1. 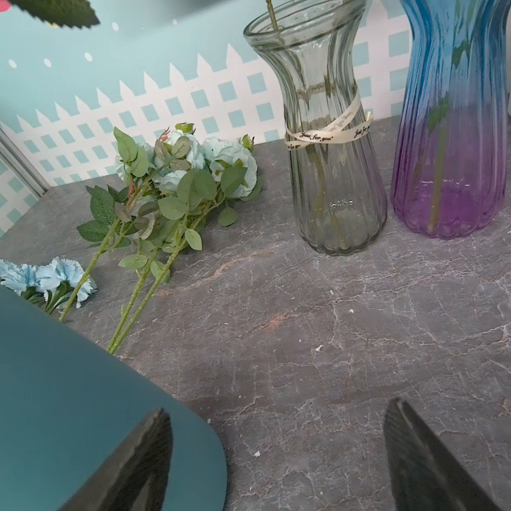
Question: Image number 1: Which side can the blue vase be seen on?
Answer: right

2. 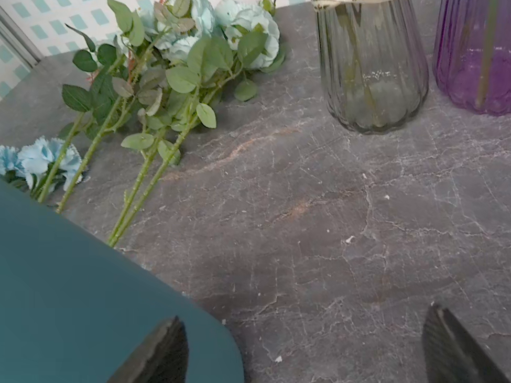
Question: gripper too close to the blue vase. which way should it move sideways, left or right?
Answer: left

